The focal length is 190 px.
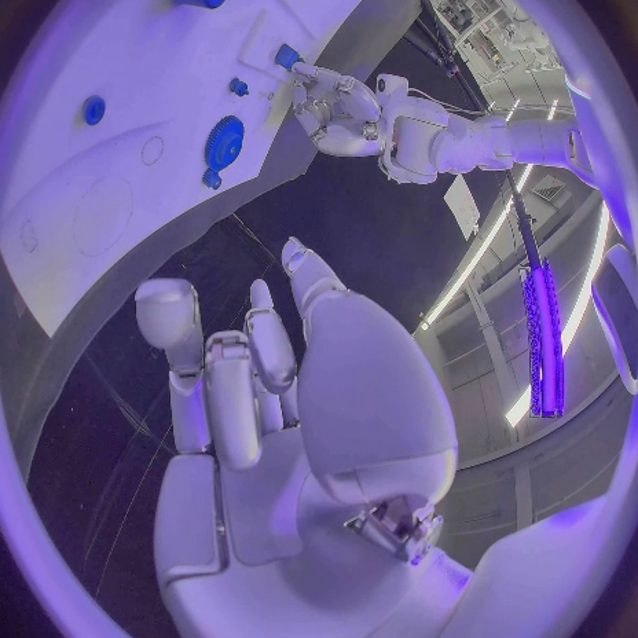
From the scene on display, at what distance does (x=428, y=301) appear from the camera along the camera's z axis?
1128 mm

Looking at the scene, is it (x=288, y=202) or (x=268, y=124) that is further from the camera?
(x=288, y=202)

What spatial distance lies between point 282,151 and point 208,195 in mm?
230

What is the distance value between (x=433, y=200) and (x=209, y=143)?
1.19 metres

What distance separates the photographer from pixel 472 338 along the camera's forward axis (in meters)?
2.13

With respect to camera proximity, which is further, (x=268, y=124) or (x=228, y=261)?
(x=228, y=261)

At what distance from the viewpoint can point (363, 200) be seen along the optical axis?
3.041 ft

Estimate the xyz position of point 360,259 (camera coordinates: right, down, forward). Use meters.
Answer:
(0.245, -0.278, 1.039)

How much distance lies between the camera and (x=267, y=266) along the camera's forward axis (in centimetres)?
98.4

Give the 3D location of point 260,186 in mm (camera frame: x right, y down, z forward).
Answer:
(-143, -262, 397)

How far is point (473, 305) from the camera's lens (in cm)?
206.9

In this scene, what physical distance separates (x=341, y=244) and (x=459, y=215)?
31.86 inches

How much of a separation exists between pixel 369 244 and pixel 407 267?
278 mm

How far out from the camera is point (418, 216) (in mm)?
949

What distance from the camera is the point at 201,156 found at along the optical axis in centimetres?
15.8

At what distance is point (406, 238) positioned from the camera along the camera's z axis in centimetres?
99.5

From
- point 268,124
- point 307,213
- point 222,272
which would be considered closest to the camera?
point 268,124

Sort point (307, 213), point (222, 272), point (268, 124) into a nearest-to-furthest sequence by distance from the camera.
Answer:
point (268, 124), point (222, 272), point (307, 213)

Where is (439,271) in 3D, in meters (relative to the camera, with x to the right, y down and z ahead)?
(0.794, -0.247, 1.056)

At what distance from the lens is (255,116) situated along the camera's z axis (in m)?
0.19

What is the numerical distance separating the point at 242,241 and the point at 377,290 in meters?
0.82

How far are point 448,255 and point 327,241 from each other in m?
0.80

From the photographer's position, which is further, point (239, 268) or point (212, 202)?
point (239, 268)
